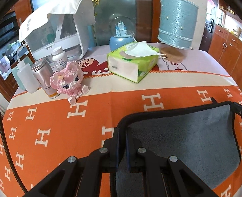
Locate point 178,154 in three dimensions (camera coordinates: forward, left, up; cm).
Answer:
(13.6, -9.9, -9.3)

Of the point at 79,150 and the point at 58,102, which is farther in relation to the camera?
the point at 58,102

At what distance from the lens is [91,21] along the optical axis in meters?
0.35

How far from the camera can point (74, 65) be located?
0.21 m

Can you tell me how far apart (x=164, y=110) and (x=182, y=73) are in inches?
6.93

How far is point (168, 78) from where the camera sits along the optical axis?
0.27 meters

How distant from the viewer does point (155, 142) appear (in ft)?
0.51

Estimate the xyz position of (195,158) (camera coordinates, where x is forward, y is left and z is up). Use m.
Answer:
(0.123, -0.135, -0.105)

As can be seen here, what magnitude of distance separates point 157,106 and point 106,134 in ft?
0.41

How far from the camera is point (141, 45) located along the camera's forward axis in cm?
26.7

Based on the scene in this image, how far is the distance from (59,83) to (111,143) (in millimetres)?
179

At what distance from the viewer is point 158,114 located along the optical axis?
0.19 m

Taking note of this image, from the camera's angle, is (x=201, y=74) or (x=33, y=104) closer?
(x=33, y=104)

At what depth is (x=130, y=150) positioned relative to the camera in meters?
0.07

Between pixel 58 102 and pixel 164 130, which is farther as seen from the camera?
pixel 58 102

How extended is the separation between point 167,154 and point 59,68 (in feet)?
1.21

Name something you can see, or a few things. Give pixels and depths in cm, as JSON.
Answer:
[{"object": "green tissue box", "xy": [134, 63], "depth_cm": 21.8}, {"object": "orange tablecloth", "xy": [54, 128], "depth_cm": 18.9}, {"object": "grey towel", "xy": [183, 138], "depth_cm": 15.3}, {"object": "metal can", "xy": [43, 73], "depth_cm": 19.2}]

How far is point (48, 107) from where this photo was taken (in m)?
0.23
